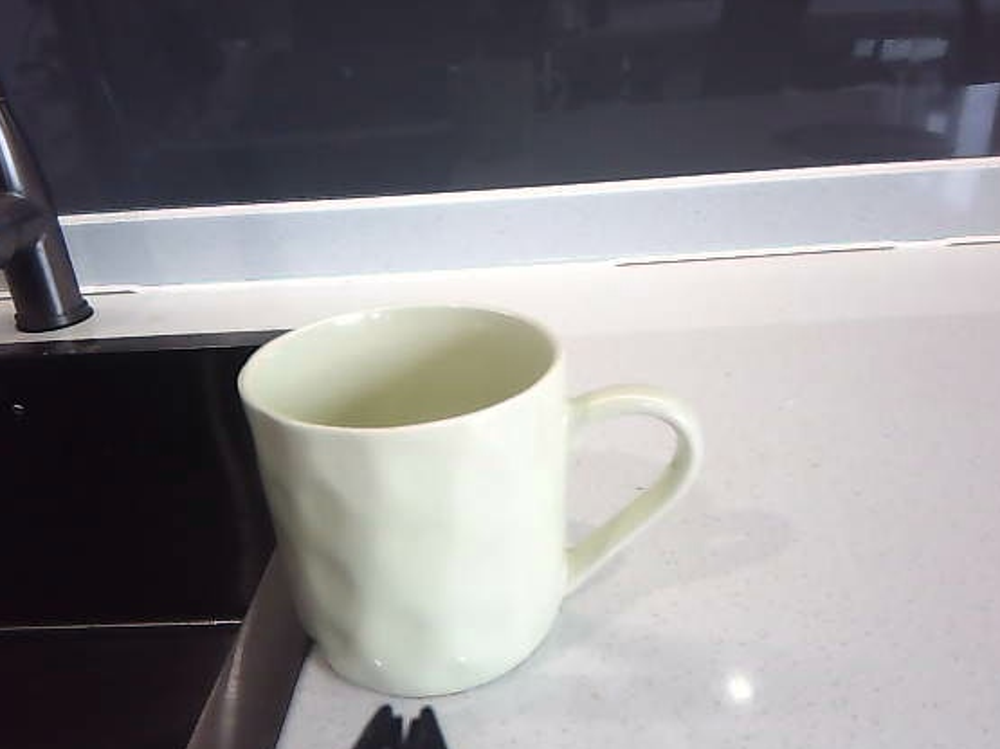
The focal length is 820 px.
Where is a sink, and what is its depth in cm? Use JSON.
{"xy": [60, 499], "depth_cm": 51.3}
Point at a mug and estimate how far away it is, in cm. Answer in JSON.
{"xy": [413, 517], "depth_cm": 20.5}
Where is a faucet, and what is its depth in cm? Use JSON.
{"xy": [8, 211], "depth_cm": 49.9}
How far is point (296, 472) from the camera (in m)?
0.21
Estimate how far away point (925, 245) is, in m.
0.58
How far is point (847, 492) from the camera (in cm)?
31.7
